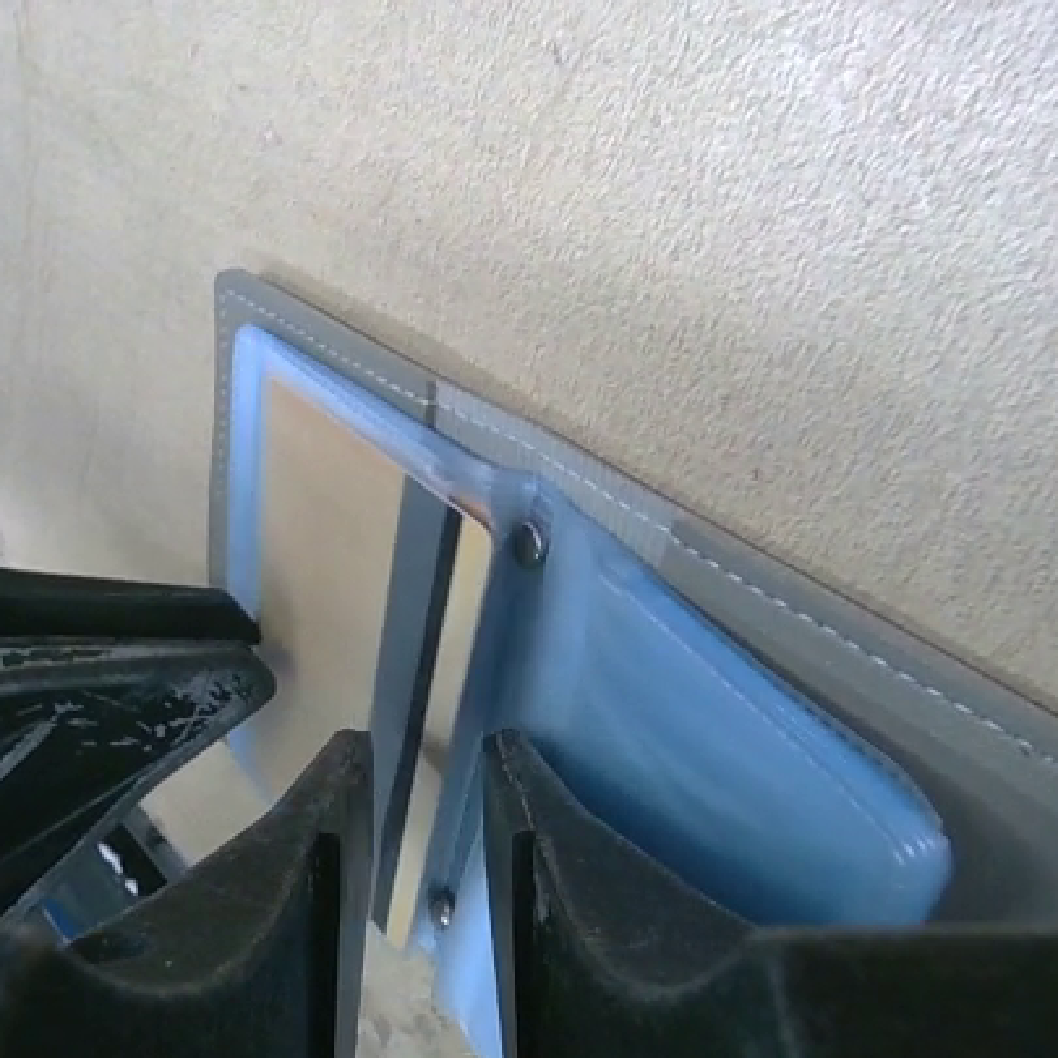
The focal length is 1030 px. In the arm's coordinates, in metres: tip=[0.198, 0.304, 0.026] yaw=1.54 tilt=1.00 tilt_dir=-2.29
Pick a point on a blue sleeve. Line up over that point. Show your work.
Blue sleeve: at (709, 761)
Where the gripper would land: (457, 739)
Gap right in the picture ≈ 0.044 m
Gap up in the picture ≈ 0.012 m (measured parallel to the ground, though from here the point appears below the landing spot)
Picture right, in the arm's axes = (cos(yaw), sin(yaw)) = (cos(1.54), sin(1.54)) = (0.031, 1.000)
Picture up, in the arm's axes = (-sin(yaw), cos(yaw)) = (-1.000, 0.031)
Move = gap right × picture right + gap up × picture up = 0.044 × (0.031, 1.000) + 0.012 × (-1.000, 0.031) = (-0.011, 0.044) m
New position = tip + move = (0.198, 0.304) + (-0.011, 0.044) = (0.187, 0.348) m
Distance to move = √((-0.011)² + 0.044²) = 0.045 m
Lined up to begin with (within 0.02 m)? 0.045 ≥ 0.02, so no
